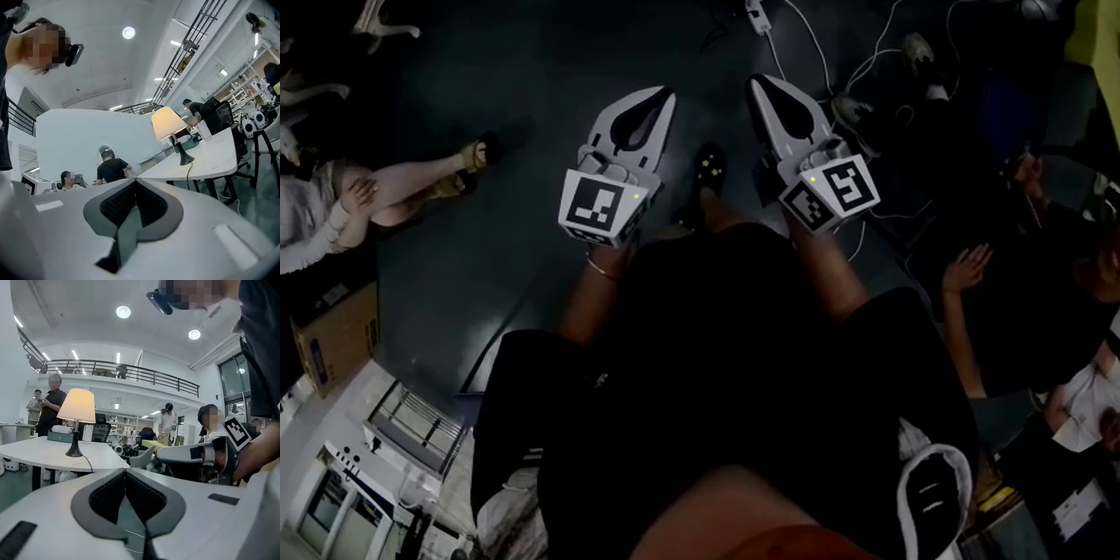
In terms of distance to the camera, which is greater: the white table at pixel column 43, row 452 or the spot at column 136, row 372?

the spot at column 136, row 372

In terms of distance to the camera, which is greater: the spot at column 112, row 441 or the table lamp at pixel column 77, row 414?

the spot at column 112, row 441

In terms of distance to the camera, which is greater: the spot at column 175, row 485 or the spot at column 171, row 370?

the spot at column 171, row 370

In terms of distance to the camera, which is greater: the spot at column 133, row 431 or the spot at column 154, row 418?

the spot at column 154, row 418

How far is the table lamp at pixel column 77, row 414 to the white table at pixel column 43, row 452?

1.0 feet

